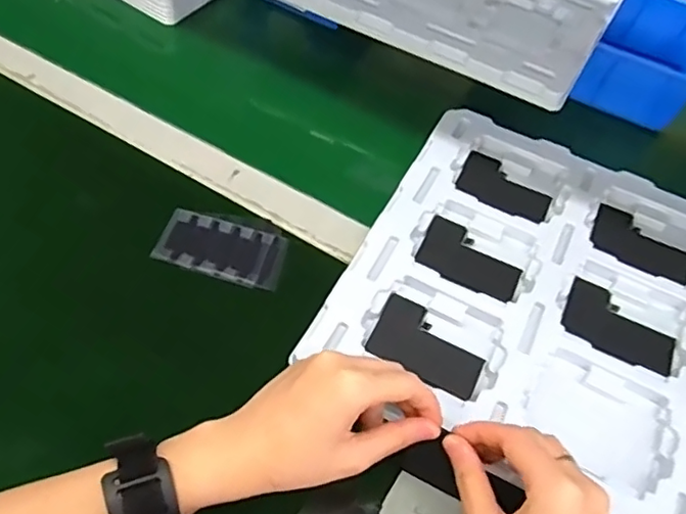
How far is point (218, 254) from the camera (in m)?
0.467
